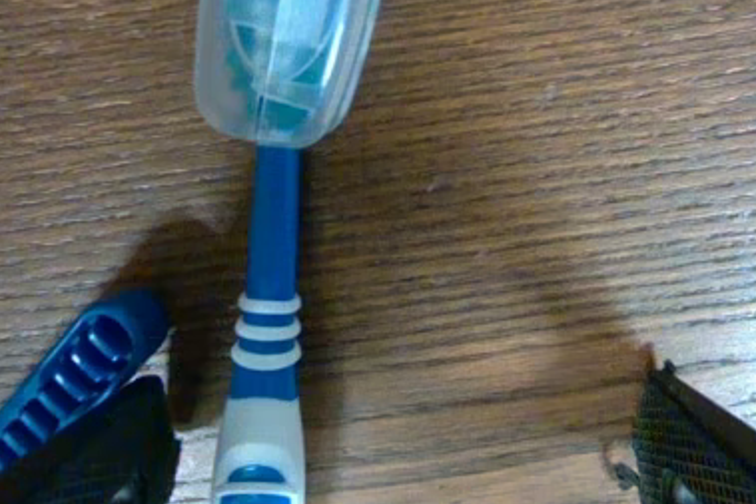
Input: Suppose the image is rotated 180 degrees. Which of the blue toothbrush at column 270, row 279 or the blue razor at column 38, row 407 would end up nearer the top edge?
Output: The blue razor
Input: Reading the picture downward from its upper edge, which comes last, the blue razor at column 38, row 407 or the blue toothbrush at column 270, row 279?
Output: The blue razor
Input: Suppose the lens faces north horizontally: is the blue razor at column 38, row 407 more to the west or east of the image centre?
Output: West
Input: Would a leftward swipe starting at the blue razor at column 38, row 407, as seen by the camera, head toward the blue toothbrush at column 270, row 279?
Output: No
